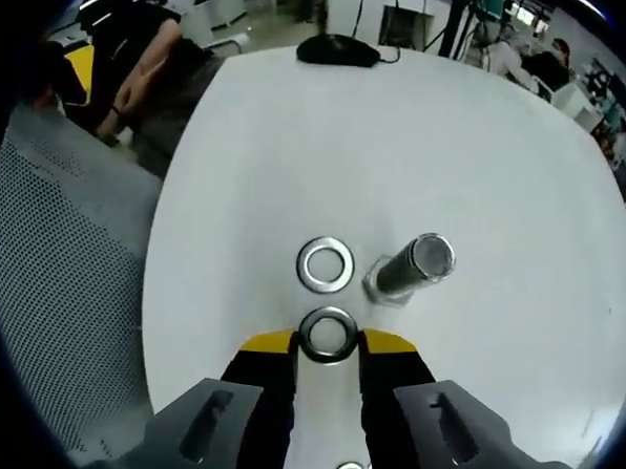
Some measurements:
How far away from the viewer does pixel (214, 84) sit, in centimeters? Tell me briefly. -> 23.5 centimetres from the camera.
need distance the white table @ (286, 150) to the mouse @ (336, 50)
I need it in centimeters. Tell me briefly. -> Around 17.6 centimetres, point to point.
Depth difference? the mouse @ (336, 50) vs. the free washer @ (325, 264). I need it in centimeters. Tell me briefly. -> 7.2 centimetres, approximately.
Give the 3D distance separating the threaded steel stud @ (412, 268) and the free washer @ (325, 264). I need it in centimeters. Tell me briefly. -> That's roughly 7.3 centimetres.
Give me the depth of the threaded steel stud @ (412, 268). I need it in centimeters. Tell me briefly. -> About 7.3 centimetres from the camera.
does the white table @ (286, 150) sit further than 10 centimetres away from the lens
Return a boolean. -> true
